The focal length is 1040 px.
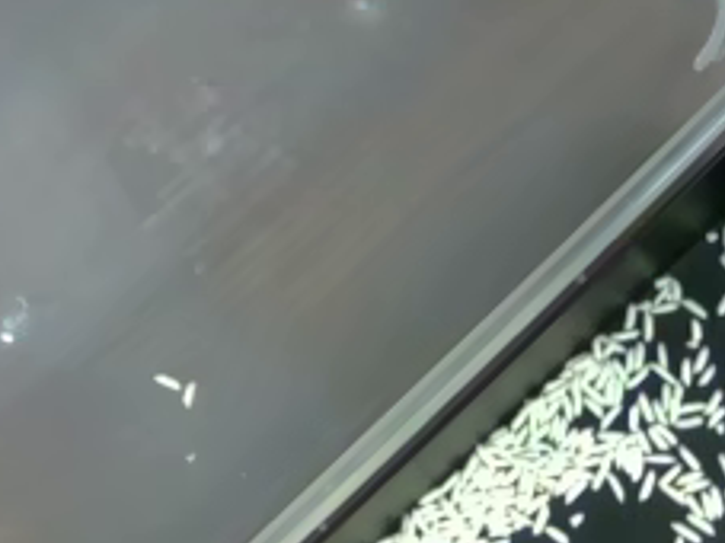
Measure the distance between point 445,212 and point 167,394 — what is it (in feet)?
0.26

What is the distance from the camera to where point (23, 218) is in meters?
0.27

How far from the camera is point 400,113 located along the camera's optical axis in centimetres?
25.9

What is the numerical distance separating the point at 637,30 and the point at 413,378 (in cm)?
10.3

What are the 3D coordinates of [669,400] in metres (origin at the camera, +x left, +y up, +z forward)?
(-0.072, -0.030, 0.242)

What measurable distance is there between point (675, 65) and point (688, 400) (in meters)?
0.08

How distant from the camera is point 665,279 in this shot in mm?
246

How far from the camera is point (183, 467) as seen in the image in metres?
0.25

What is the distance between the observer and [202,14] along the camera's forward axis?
0.884 ft

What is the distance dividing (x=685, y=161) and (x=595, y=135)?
0.10 metres

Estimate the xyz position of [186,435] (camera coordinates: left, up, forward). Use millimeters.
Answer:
(41, -38, 252)

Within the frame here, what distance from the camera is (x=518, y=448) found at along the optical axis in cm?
24.4

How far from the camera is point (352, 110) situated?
10.25 inches

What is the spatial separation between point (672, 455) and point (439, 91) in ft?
0.34

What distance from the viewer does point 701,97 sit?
0.25 meters

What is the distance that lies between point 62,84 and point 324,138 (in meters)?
0.07

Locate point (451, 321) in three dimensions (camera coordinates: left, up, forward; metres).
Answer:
(-0.022, -0.011, 0.249)

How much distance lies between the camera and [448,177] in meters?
0.26
